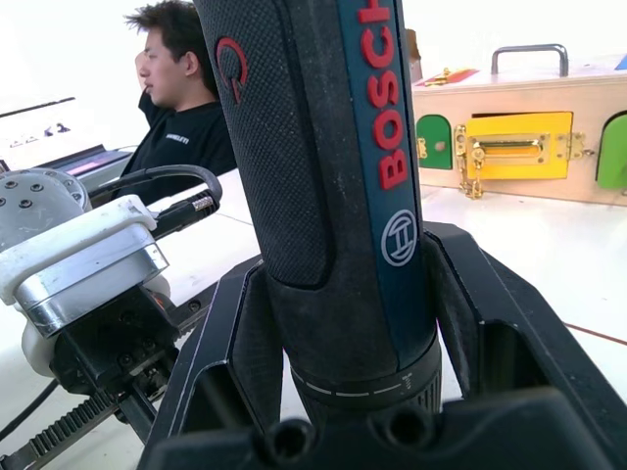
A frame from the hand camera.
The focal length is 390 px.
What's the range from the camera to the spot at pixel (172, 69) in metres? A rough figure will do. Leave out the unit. 0.92
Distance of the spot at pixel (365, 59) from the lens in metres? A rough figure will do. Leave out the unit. 0.06
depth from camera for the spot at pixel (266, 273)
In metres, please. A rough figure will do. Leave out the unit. 0.08
